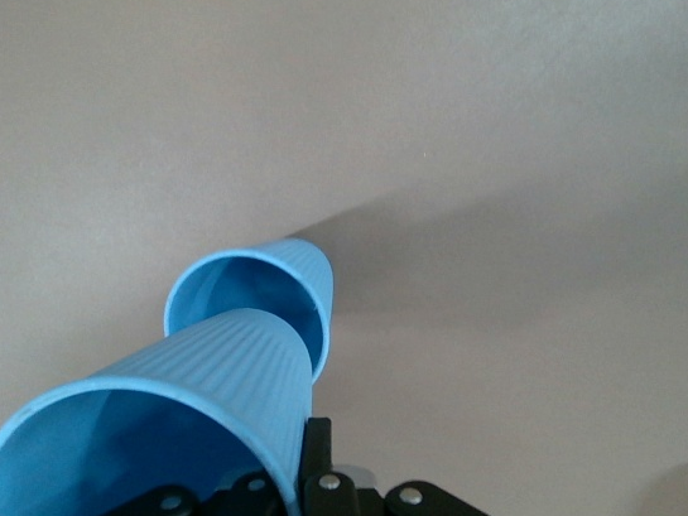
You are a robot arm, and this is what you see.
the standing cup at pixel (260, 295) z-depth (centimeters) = 32.1
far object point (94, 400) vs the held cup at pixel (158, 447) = held cup at pixel (158, 447)
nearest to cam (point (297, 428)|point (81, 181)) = point (297, 428)
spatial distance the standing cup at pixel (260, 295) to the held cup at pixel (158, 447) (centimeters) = 15.1
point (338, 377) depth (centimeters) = 34.8
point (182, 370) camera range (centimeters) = 11.8
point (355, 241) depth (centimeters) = 32.3
